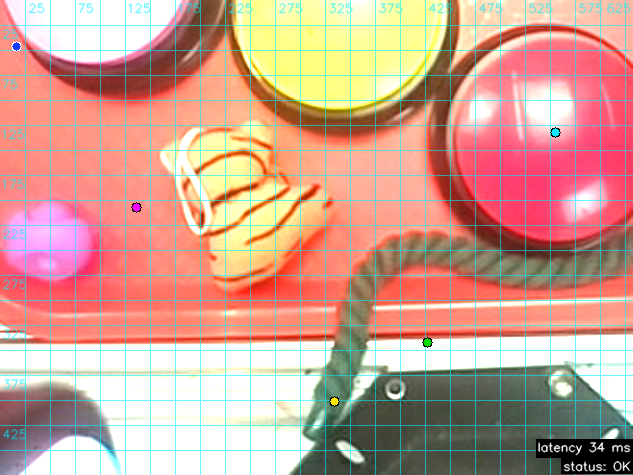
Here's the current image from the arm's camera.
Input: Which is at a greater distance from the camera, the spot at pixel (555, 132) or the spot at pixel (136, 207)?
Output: The spot at pixel (136, 207)
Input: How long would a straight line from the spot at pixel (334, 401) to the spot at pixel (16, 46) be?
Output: About 7.5 inches
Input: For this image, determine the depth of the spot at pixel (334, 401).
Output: About 11.0 inches
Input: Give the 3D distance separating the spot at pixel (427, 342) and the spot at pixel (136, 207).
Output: About 5.0 inches
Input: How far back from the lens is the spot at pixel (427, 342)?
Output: About 11.2 inches
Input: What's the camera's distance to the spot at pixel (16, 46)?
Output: About 12.1 inches
